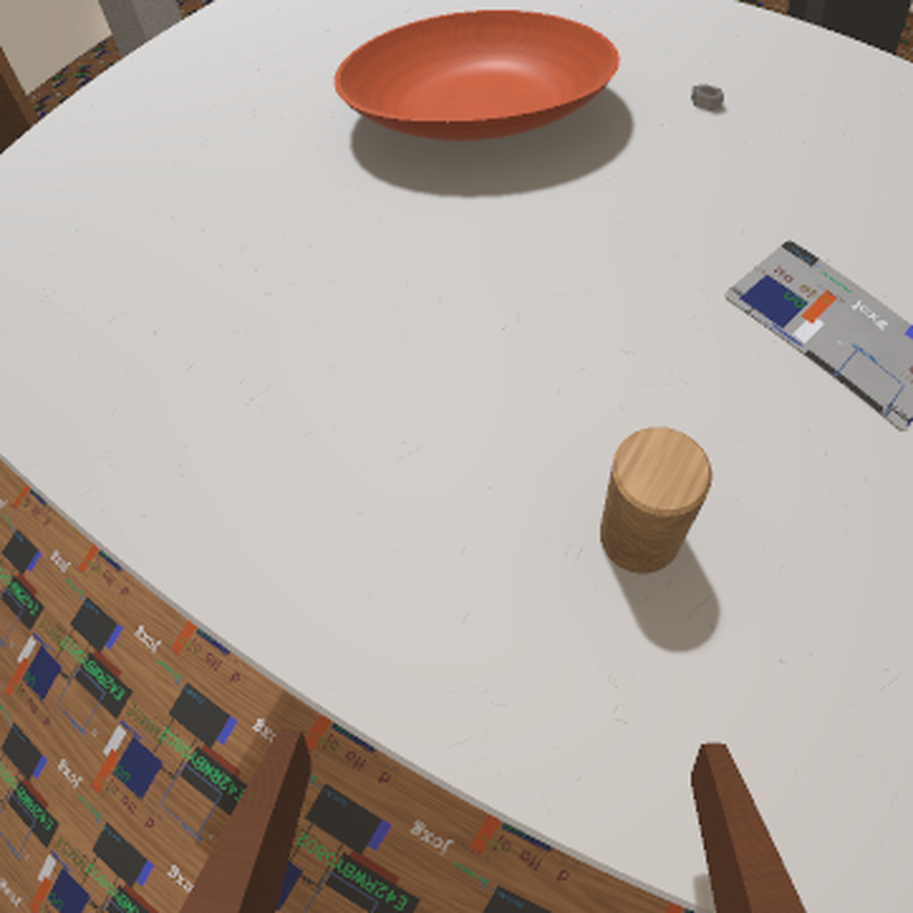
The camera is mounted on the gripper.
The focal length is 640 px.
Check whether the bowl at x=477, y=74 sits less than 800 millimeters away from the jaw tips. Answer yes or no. Yes.
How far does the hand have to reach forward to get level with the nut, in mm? 280
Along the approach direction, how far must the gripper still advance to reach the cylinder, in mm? 53
